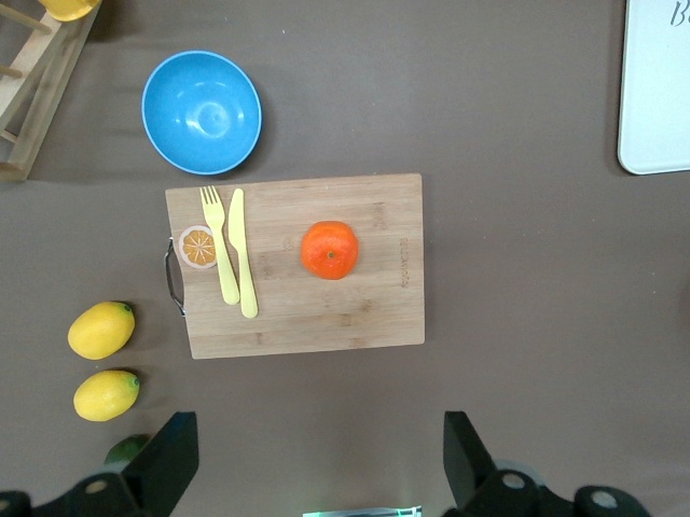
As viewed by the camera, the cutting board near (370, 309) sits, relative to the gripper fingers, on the right.
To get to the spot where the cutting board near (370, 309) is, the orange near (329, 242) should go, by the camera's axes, 5 centimeters to the right, 9 centimeters down and 8 centimeters forward.
